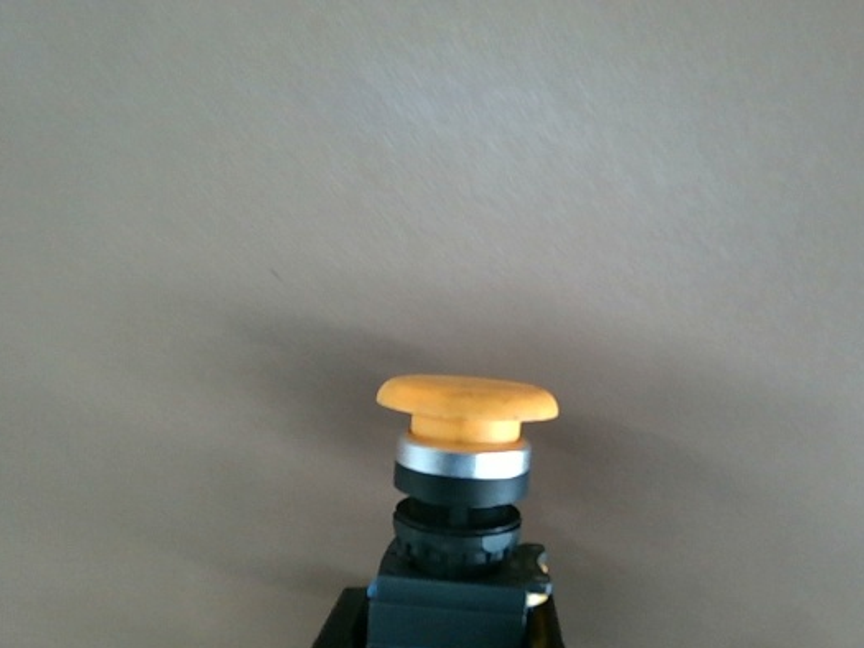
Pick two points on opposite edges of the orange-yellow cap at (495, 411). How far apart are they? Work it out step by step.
Physical size ≈ 3.2 cm
Opposite edges: (402, 411), (557, 411)
Apparent size = 557 - 402 = 155 px
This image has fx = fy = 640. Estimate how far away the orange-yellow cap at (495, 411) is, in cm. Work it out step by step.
Depth = focal length · physical size / apparent size = 640 · 3.2 / 155 = 13.2 cm
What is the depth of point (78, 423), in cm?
18.5
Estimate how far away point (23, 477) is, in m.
0.190
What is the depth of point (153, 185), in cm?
16.9
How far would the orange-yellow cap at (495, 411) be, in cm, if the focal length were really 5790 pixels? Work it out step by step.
Depth = focal length · physical size / apparent size = 5790 · 3.2 / 155 = 119.5 cm
